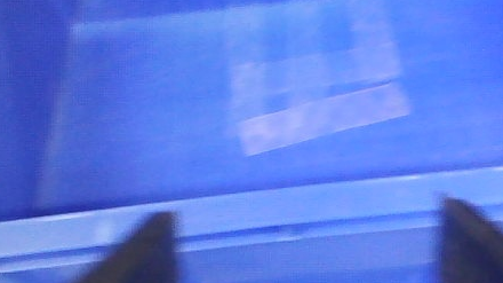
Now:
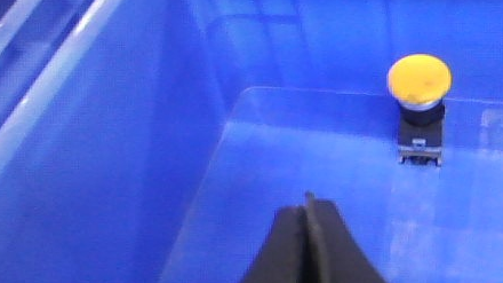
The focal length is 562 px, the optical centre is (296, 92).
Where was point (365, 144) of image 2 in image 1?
[199, 17]
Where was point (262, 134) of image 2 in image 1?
[109, 29]
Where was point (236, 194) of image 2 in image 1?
[97, 80]
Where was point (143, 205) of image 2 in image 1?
[14, 94]
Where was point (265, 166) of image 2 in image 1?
[118, 53]
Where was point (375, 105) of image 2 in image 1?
out of view
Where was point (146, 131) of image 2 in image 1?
[0, 29]
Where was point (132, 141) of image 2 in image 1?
out of view
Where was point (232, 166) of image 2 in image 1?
[88, 60]
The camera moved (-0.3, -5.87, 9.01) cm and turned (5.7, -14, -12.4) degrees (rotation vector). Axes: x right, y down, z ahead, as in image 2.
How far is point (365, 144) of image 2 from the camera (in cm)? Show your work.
Same point in image 1: (199, 17)
Lens distortion: small
Without the rotation = (199, 17) rotated by (-5.7, 14, 12.4) degrees = (349, 70)
Shift in y = 70 − 144 = -74 px
Pixels from centre = 70 − 92 = -22 px
Depth = (focal length × move down − pixels from centre × move ahead) ÷ shift = (562 × (-5.87) − (-22) × 9.01) ÷ (-74) = (-3298.94 − (-198.22)) ÷ (-74) = -3100.72 ÷ (-74) = 41.9 cm
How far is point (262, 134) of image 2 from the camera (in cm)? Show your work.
Same point in image 1: (109, 29)
Lens distortion: small
Without the rotation = (109, 29) rotated by (-5.7, 14, 12.4) degrees = (264, 64)
Shift in y = 64 − 134 = -70 px
Pixels from centre = 64 − 92 = -28 px
Depth = (focal length × move down − pixels from centre × move ahead) ÷ shift = (562 × (-5.87) − (-28) × 9.01) ÷ (-70) = (-3298.94 − (-252.28)) ÷ (-70) = -3046.66 ÷ (-70) = 43.5 cm
